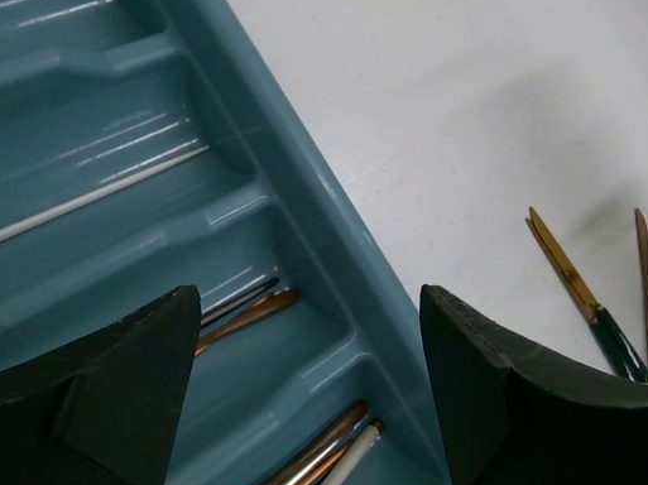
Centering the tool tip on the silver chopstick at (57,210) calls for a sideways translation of 169 mm left.
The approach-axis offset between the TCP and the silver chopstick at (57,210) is 138 mm.
